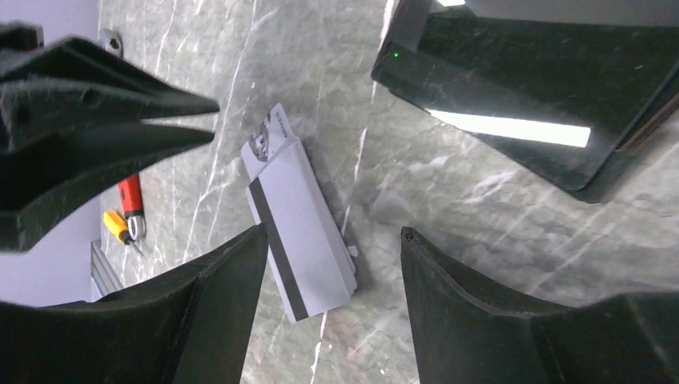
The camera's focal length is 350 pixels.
(1) How far does pixel (322, 301) lie from the point of view of this shot? Answer in a sentence.
Solution: The camera sees pixel (322, 301) at a depth of 18.0 centimetres.
(2) what depth is pixel (567, 49) at
Answer in a sentence.
Solution: In this image, the depth of pixel (567, 49) is roughly 10.0 centimetres.
(3) What's the camera depth reading for pixel (416, 208)? Answer in a sentence.
Solution: The depth at pixel (416, 208) is 15.0 centimetres.
(4) Checking: how far is pixel (179, 114) from my camera right now? Answer in a sentence.
Solution: Along the camera's viewing axis, pixel (179, 114) is 19.4 centimetres out.
(5) Estimate depth: pixel (248, 57). Answer in a sentence.
Solution: Pixel (248, 57) is at a depth of 22.8 centimetres.
(6) Along the viewing direction, how far away is pixel (111, 76)? Answer in a sentence.
Solution: The distance between the lens and pixel (111, 76) is 18.2 centimetres.
